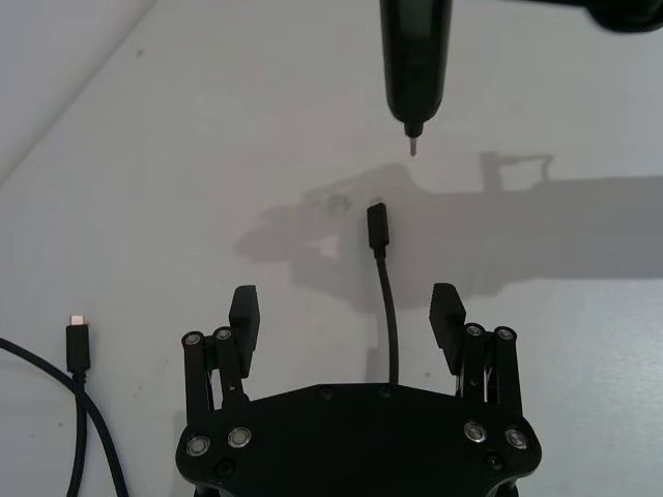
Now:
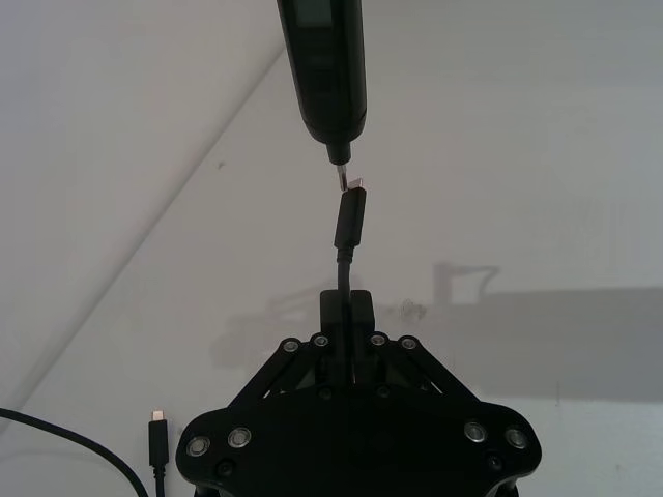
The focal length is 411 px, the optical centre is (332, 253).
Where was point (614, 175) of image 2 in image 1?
[546, 77]
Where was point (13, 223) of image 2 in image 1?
out of view
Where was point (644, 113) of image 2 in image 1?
[581, 18]
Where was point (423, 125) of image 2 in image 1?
[363, 20]
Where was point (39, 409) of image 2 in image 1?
out of view
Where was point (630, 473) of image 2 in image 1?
[526, 344]
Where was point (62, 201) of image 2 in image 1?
out of view
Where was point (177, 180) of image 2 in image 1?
[87, 67]
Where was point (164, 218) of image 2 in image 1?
[71, 109]
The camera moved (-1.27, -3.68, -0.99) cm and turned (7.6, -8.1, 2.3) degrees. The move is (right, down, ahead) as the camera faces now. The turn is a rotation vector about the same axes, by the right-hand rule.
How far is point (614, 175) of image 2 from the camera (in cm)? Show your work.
Same point in image 1: (546, 77)
Lens distortion: small
Corrected for the turn = (546, 77) rotated by (-7.6, 8.1, -2.3) degrees = (606, 117)
Parallax in y = 117 - 175 = -58 px
Pixels from centre = 117 - 253 = -136 px
Depth = (focal length × move down - pixels from centre × move ahead) / parallax = (411 × (-3.68) - (-136) × (-0.99)) / (-58) = (-1512.48 - 134.64) / (-58) = -1647.12 / (-58) = 28.4 cm
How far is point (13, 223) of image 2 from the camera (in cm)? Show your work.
Same point in image 1: out of view, so can't triangulate
Depth ≈ 33.5 cm
